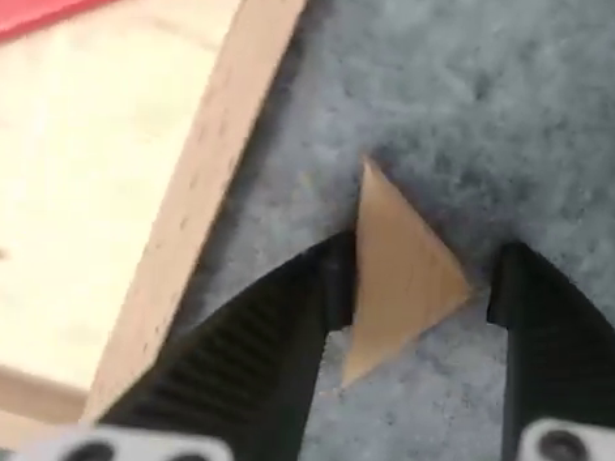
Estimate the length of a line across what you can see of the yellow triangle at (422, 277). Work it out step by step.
Real size ≈ 2.1 cm
Endpoints: (358, 272), (466, 282)
Size in the image = √((466 − 358)² + (282 − 272)²) = 108 px
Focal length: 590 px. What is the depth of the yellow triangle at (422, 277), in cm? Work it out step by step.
Distance from the camera = focal length × real size / size in the image = 590 × 2.1 / 108 = 11.5 cm
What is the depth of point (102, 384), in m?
0.113
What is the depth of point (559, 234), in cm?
11.9
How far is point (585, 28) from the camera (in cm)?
10.7
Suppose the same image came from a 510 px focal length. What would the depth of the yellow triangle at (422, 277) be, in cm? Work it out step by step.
Distance from the camera = focal length × real size / size in the image = 510 × 2.1 / 108 = 9.9 cm
